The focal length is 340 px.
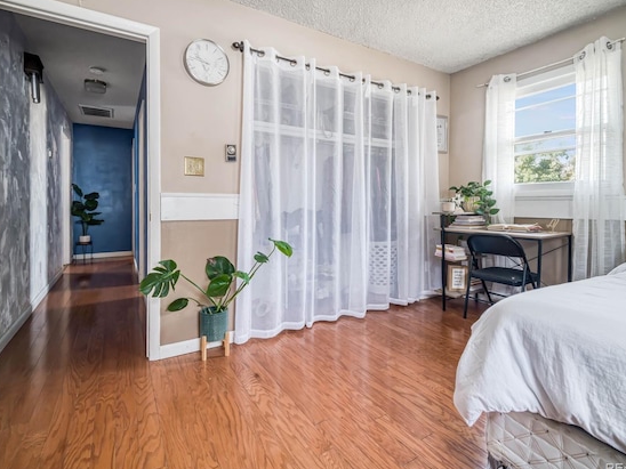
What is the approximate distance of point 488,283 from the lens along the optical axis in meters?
3.32

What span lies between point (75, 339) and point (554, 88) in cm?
435

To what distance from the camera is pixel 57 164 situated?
4699 millimetres

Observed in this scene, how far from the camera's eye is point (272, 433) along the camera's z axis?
1.42 metres

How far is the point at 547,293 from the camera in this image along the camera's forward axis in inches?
45.5

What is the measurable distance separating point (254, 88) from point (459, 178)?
2393mm

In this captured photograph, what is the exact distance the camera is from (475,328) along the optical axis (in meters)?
1.23

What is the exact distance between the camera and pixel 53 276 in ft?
13.8

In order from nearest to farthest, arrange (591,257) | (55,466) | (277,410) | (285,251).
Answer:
(55,466), (277,410), (285,251), (591,257)

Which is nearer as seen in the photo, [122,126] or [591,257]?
[591,257]

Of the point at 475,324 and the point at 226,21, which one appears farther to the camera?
the point at 226,21

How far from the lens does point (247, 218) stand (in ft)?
7.66

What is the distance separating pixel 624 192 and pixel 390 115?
1864 mm

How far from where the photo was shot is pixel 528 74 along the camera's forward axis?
9.90 feet

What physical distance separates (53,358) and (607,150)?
13.4 ft

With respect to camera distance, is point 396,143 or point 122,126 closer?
point 396,143

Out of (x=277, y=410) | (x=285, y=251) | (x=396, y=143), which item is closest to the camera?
(x=277, y=410)

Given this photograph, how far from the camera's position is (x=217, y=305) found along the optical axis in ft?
7.49

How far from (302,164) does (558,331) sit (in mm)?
1983

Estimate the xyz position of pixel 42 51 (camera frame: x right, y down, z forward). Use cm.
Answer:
(-252, -171, 315)

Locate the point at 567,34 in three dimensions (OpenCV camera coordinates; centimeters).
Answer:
(210, -165, 277)

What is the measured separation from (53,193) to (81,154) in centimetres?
195

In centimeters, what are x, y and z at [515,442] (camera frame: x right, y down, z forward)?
(63, 64, 103)
